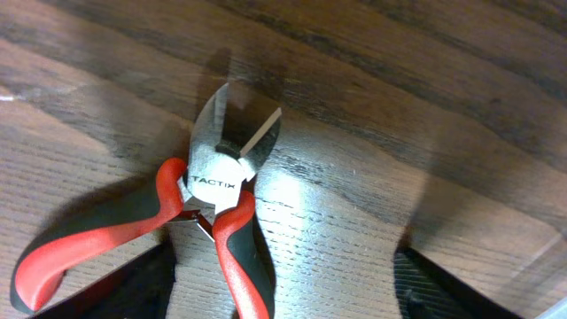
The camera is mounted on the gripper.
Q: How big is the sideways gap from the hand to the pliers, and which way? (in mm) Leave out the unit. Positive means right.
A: -12
